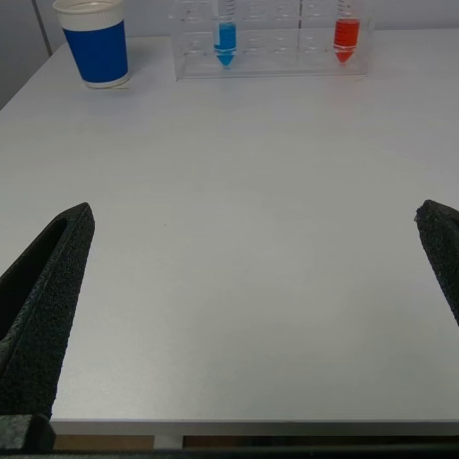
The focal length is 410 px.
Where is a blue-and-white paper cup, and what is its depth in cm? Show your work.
Pixel: (100, 27)
Opposite edges: (69, 44), (125, 40)
Size in the image = sqrt((125 - 69)^2 + (44 - 40)^2) = 56 px
True size ≈ 6.3 cm
Depth = focal length * true size / size in the image = 410 * 6.3 / 56 = 46.1 cm
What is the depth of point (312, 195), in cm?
33.3
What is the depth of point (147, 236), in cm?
30.7
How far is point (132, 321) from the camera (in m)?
0.25
